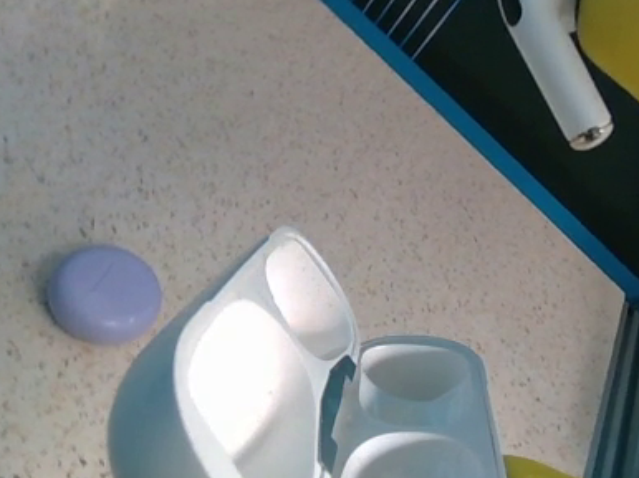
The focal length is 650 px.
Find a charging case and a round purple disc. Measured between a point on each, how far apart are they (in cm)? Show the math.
Charging case: pixel (269, 434), depth ≈ 6.6 cm
Round purple disc: pixel (103, 293), depth ≈ 29.0 cm
Offset in the image plane ≈ 11.9 cm
Depth offset = 29.0 - 6.6 = 22.4 cm
Straight-line distance = √(offset in the image plane² + depth offset²) = √(11.9² + 22.4²) = 25.4 cm
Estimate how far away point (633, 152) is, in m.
0.649
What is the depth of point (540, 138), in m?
0.681
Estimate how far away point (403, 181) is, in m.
0.527
